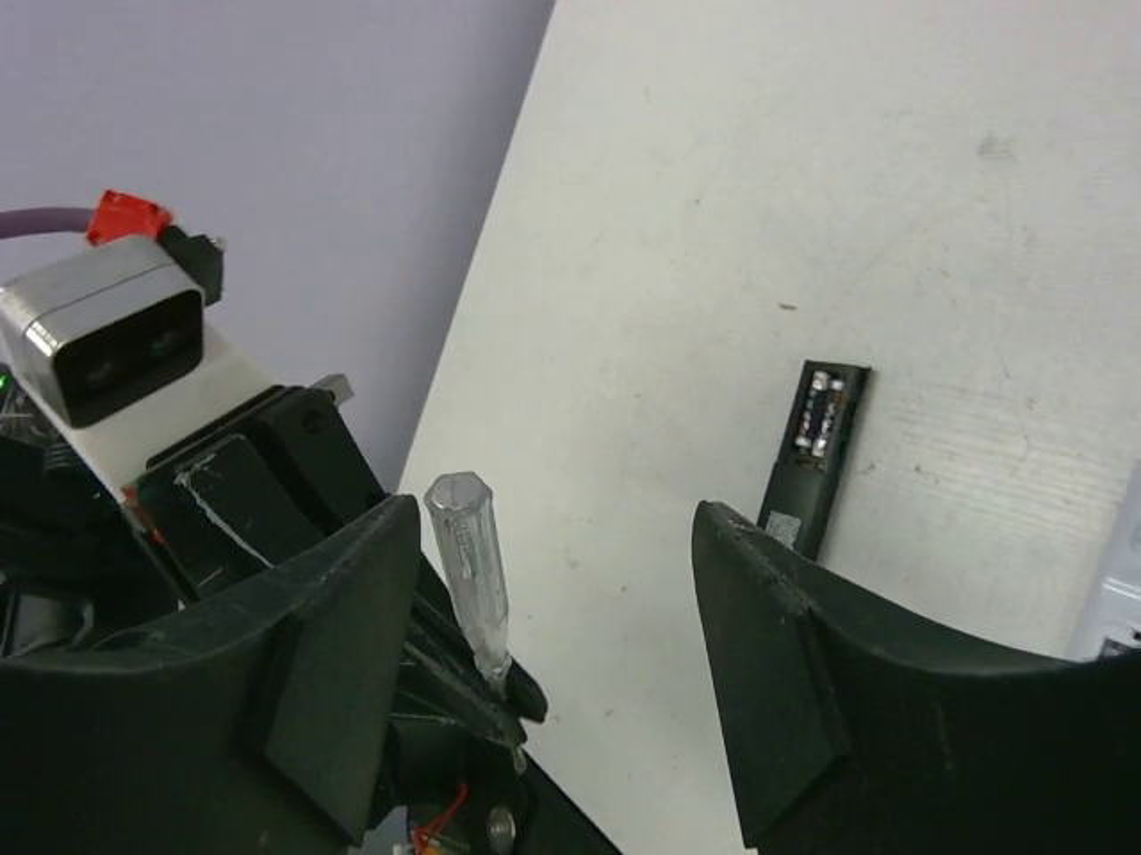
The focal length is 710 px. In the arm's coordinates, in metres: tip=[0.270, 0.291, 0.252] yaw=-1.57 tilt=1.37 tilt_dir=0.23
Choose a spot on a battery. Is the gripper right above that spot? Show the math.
Battery: at (803, 490)
Going straight down, the gripper lands at: (993, 616)
Error right in the image ≈ -0.073 m
Error up in the image ≈ 0.071 m
Image right, in the arm's axes = (cos(yaw), sin(yaw)) = (cos(-1.57), sin(-1.57)) = (0.001, -1.000)
Image up, in the arm's axes = (-sin(yaw), cos(yaw)) = (1.000, 0.001)
Move = error right · image right + error up · image up = -0.073 · (0.001, -1.000) + 0.071 · (1.000, 0.001) = (0.071, 0.073) m
New position = tip + move = (0.270, 0.291) + (0.071, 0.073) = (0.341, 0.364) m
Length of the move = √(0.071² + 0.073²) = 0.102 m
Lined up (within 0.02 m)? 0.102 ≥ 0.02, so no
